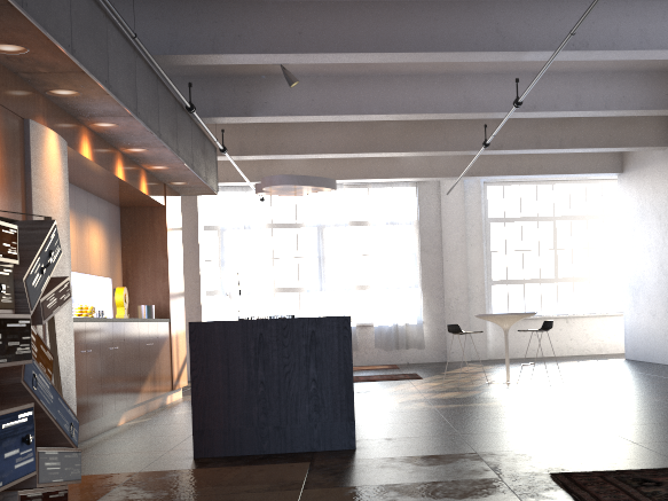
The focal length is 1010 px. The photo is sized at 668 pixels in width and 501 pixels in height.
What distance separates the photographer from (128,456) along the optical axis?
7.60 m

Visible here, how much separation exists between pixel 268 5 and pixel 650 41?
12.2ft

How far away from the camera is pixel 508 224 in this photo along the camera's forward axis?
2140 centimetres

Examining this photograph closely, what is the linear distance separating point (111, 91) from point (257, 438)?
9.48ft

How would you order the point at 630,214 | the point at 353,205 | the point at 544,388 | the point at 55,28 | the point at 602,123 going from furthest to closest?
the point at 353,205, the point at 630,214, the point at 602,123, the point at 544,388, the point at 55,28

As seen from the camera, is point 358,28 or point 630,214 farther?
point 630,214

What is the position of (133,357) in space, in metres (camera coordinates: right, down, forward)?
(-2.03, 1.10, 10.72)

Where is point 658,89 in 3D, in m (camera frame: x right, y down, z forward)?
(4.13, -2.07, 12.69)

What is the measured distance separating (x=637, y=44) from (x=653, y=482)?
19.3 ft

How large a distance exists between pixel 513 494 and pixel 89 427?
5065 millimetres

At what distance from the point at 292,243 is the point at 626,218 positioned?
22.7 feet

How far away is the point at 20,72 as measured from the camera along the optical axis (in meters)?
7.40

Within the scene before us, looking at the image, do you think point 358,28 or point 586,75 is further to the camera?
point 586,75

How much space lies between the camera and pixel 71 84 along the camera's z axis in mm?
7744

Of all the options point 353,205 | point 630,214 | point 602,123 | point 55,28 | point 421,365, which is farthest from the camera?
point 353,205

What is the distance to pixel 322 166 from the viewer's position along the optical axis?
18.5m

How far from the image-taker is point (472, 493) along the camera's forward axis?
5150mm

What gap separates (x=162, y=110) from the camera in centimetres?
1021

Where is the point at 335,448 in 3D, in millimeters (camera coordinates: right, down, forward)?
(9, 1421, 7281)

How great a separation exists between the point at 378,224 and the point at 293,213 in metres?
1.76

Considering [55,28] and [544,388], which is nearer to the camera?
[55,28]

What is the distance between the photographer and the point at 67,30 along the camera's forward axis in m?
6.91

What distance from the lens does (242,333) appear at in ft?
24.1
